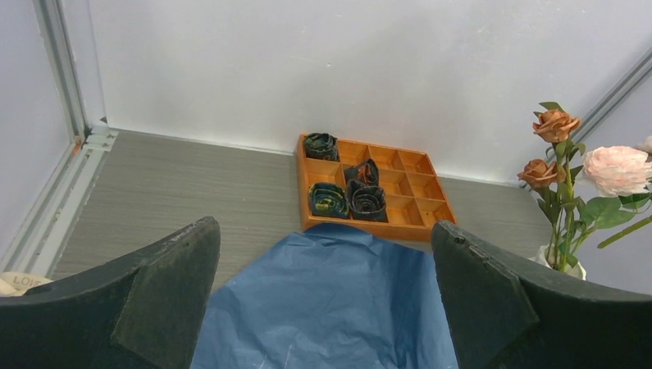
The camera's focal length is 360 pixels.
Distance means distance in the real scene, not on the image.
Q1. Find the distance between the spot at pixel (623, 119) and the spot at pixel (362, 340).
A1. About 82.0 cm apart.

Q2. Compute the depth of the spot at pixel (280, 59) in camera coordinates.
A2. That's 71.2 cm.

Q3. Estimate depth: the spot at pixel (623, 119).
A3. Around 83.8 cm.

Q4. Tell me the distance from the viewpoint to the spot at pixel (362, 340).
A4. That's 58.0 cm.

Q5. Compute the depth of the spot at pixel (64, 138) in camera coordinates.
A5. Maybe 71.7 cm.

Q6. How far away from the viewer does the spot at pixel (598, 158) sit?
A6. 43.0 cm or so.

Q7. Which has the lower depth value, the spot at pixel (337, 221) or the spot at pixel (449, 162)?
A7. Should be the spot at pixel (337, 221).

